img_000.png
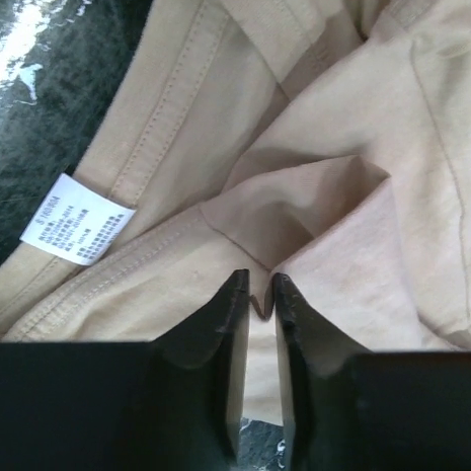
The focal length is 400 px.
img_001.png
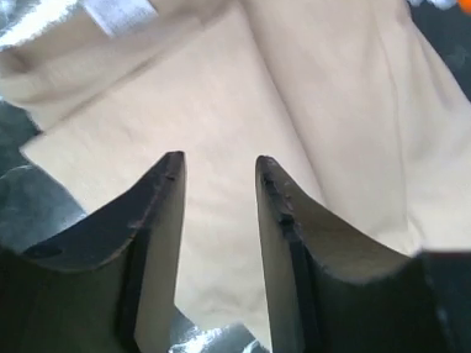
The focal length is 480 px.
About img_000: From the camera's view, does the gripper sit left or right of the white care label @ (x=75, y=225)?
right
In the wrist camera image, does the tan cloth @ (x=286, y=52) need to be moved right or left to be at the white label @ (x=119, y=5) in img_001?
left
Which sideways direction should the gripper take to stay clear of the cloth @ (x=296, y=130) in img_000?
left
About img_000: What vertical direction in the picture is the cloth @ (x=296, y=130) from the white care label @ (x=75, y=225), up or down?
up
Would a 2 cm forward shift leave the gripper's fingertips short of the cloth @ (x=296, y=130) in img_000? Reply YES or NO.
YES
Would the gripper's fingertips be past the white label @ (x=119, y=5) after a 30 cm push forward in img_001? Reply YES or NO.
YES
